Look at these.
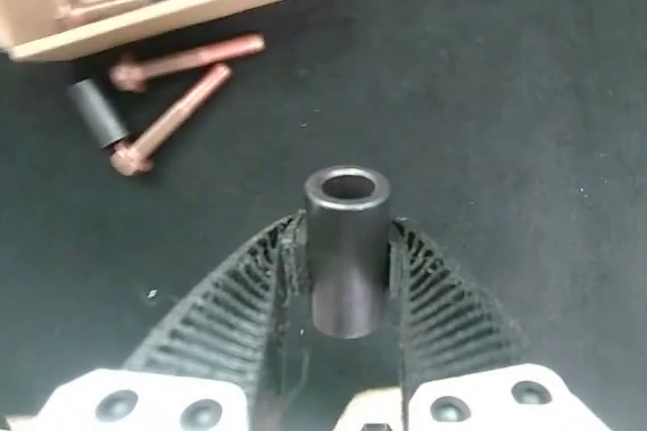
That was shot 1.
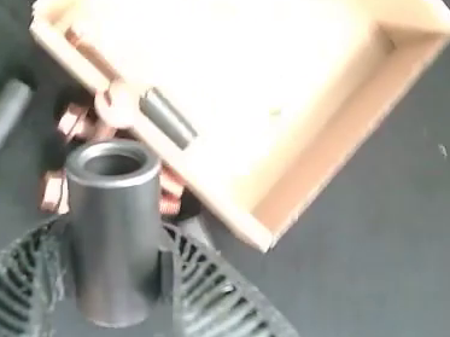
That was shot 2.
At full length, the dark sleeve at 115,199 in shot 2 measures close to 4.3 cm.
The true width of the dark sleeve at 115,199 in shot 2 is 2.0 cm.
